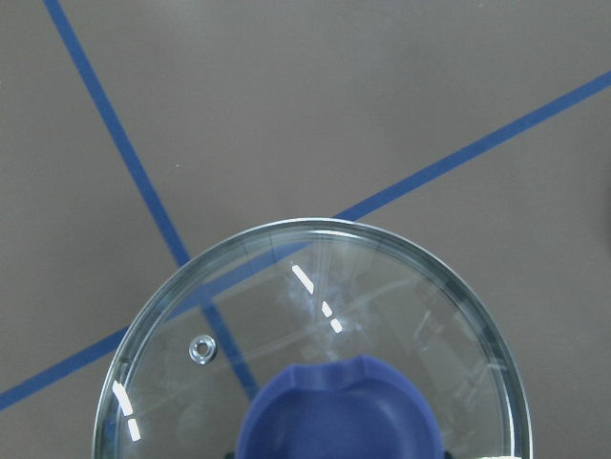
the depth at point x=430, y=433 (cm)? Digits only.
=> 15.7
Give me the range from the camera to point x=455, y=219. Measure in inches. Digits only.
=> 12.7
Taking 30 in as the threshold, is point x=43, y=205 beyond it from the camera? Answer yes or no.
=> no
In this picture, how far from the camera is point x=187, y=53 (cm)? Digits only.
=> 33.0
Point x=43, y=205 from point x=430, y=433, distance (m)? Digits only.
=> 0.292
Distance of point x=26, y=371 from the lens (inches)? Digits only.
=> 11.8
